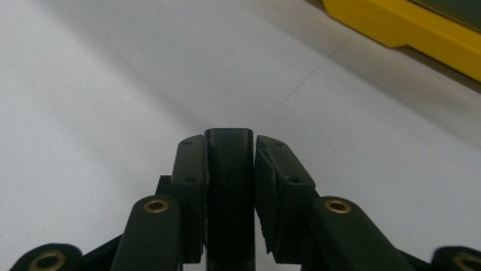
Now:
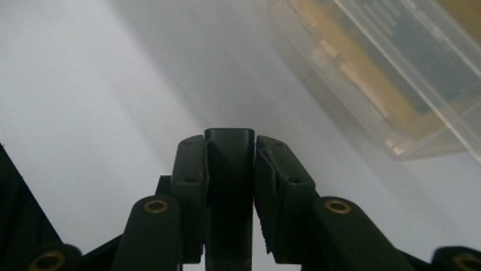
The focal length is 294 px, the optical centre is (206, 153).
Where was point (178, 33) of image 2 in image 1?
[141, 23]
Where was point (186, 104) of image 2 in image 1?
[166, 105]
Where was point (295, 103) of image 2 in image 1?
[330, 82]
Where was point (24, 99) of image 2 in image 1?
out of view
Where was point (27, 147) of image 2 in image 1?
out of view
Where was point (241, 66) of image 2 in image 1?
[239, 49]
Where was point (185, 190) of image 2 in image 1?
on the gripper
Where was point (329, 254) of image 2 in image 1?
on the gripper
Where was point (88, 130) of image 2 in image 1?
out of view
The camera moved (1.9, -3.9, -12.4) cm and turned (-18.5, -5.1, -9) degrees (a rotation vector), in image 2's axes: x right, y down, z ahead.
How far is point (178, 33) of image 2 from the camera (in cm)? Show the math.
Same point in image 1: (141, 23)
Lens distortion: small
With the camera's turn undone = (141, 23) rotated by (18.5, 5.1, 9) degrees = (190, -121)
Disparity in y = -121 - 33 = -154 px
Pixels from centre = -121 - 153 = -274 px
Depth = (focal length · move down - pixels from centre · move ahead) / disparity = (294 · (-3.9) - (-274) · (-12.4)) / (-154) = (-1146.6 - 3397.6) / (-154) = -4544.2 / (-154) = 29.5 cm
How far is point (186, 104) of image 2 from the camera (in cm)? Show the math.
Same point in image 1: (166, 105)
Lens distortion: small
With the camera's turn undone = (166, 105) rotated by (18.5, 5.1, 9) degrees = (206, -5)
Disparity in y = -5 - 104 = -109 px
Pixels from centre = -5 - 153 = -158 px
Depth = (focal length · move down - pixels from centre · move ahead) / disparity = (294 · (-3.9) - (-158) · (-12.4)) / (-109) = (-1146.6 - 1959.2) / (-109) = -3105.8 / (-109) = 28.5 cm
